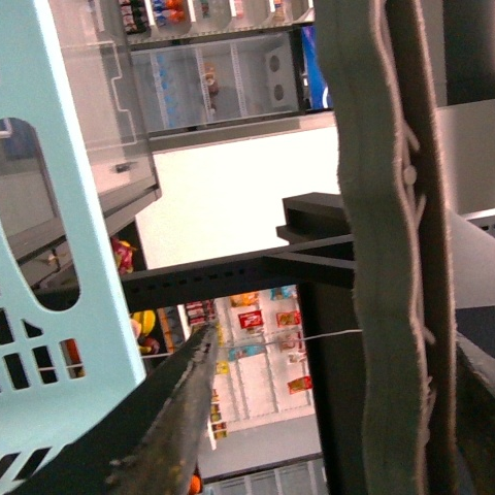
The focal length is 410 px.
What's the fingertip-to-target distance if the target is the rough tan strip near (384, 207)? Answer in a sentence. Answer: The straight-line distance between the gripper tips and the rough tan strip near (384, 207) is 4.5 cm.
